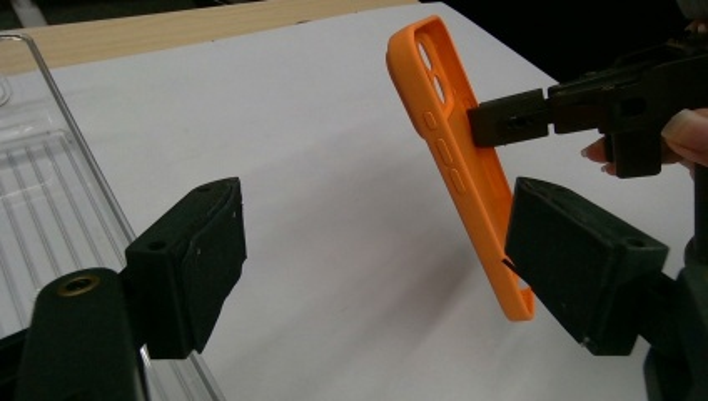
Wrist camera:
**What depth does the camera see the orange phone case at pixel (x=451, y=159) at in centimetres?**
15.7 centimetres.

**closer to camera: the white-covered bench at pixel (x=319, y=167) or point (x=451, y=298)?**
Point (x=451, y=298).

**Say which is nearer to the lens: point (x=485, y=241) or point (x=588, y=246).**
Point (x=588, y=246).

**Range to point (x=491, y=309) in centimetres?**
26.0 centimetres.

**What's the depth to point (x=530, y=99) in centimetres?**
18.5 centimetres.

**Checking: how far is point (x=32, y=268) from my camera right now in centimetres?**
20.3 centimetres.

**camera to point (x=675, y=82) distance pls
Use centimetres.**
14.3 centimetres.

